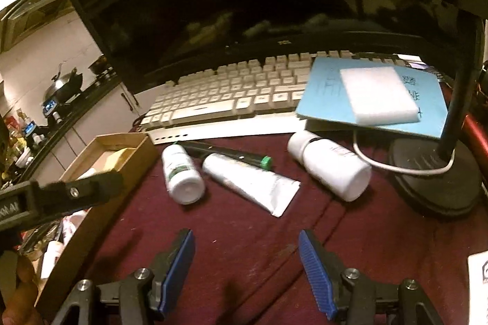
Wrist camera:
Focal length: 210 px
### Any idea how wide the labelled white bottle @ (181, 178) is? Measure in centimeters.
3.4

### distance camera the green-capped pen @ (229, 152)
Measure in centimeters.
22.4

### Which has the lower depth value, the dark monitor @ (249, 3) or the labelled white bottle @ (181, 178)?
labelled white bottle

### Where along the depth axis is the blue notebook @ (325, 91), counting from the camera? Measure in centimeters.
21.4

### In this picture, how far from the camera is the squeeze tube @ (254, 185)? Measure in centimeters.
18.8

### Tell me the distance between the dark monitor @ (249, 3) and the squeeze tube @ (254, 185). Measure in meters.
0.260

